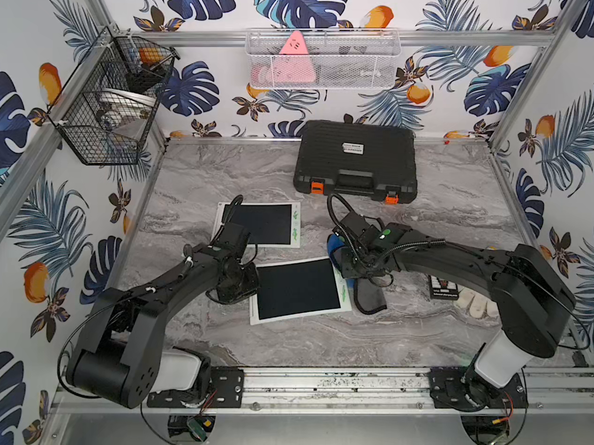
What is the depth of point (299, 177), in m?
1.050
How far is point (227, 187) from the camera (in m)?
1.117
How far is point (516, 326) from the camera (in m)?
0.472
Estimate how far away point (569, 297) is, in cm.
48.6
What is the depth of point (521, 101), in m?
1.089
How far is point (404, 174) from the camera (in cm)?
107.9
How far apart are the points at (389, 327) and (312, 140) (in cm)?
60.2
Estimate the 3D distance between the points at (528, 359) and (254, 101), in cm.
97.3
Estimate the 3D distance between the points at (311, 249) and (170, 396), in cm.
46.4
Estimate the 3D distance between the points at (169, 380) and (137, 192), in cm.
71.2
